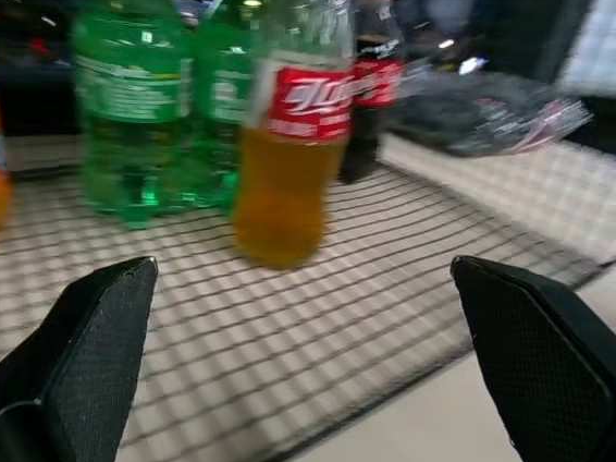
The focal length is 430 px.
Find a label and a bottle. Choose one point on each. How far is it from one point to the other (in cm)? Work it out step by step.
Label: pixel (309, 109), depth ≈ 20.3 cm
Bottle: pixel (295, 130), depth ≈ 21.0 cm
Gap across the image ≈ 1.0 cm
Depth gap = 21.0 - 20.3 = 0.7 cm
Total distance = √(gap across the image² + depth gap²) = √(1.0² + 0.7²) = 1.2 cm
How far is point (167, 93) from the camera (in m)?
0.225
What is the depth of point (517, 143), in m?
0.478
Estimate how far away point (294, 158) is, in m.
0.217
